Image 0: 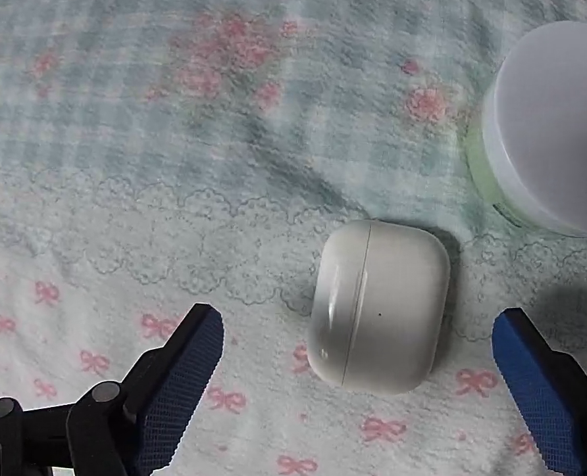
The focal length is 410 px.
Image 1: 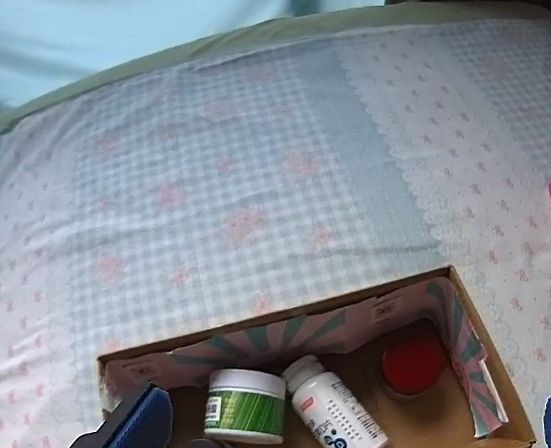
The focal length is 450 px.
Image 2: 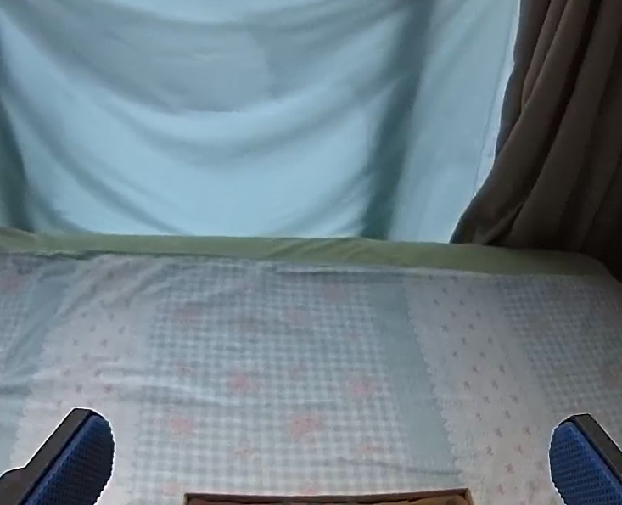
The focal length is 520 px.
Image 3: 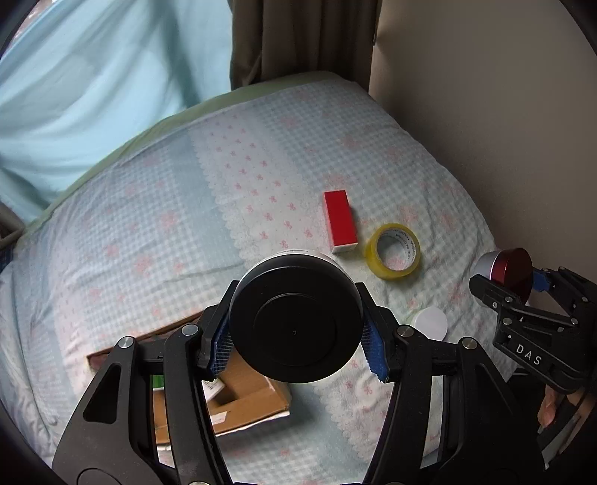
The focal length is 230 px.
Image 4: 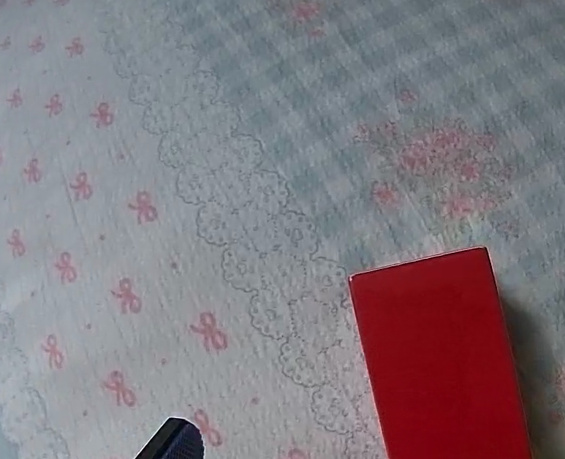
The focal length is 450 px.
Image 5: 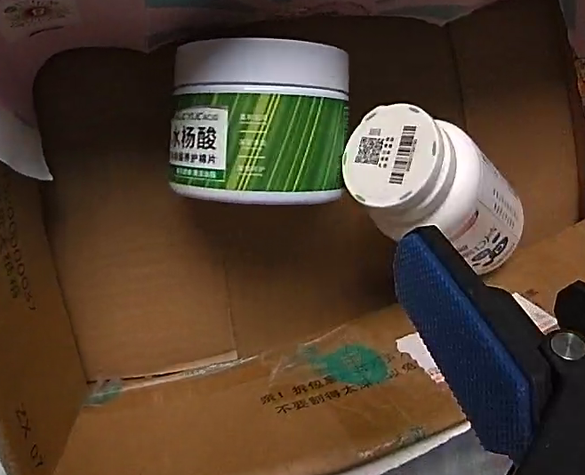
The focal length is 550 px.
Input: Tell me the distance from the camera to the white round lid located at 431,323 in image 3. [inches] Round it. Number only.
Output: 12
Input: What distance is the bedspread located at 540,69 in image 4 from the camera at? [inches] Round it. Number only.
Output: 6
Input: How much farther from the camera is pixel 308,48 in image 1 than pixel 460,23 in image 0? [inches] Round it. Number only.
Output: 21
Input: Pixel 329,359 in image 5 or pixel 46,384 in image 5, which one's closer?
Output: pixel 46,384 in image 5
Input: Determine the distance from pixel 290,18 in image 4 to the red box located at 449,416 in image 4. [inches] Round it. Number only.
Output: 7
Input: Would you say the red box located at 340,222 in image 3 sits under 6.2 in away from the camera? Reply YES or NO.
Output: NO
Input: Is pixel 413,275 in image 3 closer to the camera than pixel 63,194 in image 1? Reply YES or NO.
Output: YES
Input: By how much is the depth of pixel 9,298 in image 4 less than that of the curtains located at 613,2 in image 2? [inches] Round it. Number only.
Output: 21
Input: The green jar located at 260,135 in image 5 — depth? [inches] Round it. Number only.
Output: 7
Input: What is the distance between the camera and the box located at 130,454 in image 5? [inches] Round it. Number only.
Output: 7
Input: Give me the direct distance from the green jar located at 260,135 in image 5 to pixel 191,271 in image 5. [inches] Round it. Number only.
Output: 3
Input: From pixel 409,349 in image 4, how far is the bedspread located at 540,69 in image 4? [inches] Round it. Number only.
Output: 5
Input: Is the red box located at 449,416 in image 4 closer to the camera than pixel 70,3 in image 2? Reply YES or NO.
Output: YES
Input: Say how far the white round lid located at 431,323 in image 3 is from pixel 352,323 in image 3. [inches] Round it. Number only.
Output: 13
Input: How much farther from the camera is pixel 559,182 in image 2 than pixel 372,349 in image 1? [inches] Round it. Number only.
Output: 22
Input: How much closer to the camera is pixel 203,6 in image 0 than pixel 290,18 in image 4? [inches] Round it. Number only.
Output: 2
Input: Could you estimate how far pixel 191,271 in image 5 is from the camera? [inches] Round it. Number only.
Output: 9
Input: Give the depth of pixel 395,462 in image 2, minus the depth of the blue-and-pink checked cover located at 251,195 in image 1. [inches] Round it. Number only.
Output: 4
